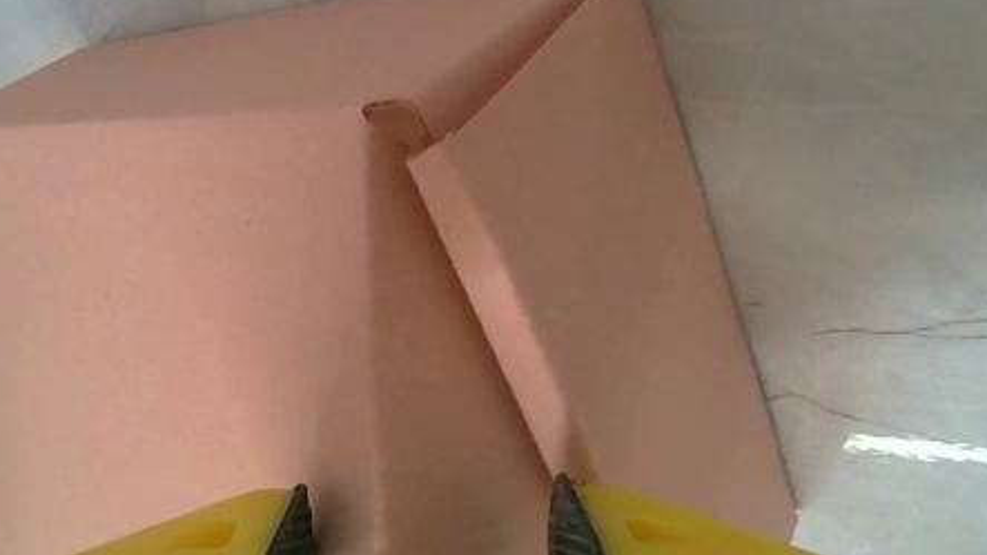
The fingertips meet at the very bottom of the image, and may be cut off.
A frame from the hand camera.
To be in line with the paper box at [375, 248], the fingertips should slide 0.005 m to the left.
